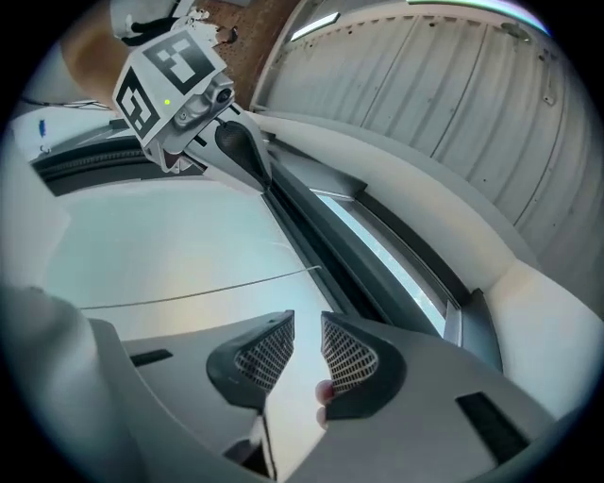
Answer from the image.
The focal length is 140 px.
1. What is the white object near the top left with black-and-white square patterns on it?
It is another hand-held or robotic gripper device with square printed markers on its faces.
2. Would the spot at pixel (333, 150) be farther from the viewpoint than the spot located at (351, 254)?
yes
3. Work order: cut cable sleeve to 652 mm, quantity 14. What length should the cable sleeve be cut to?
The cable sleeve should be cut to 652 mm.
4. Which has the lower depth value, the spot at pixel (382, 331) or the spot at pixel (250, 216)?
the spot at pixel (382, 331)
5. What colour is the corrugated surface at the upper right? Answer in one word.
White
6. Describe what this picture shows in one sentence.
A fisheye view from a gripper shows its two dark, mesh-patterned fingers over a pale surface with a thin dark line across it, with a second marker-covered gripper at the upper left and a white ridged surface at the upper right.
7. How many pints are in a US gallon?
8 pints
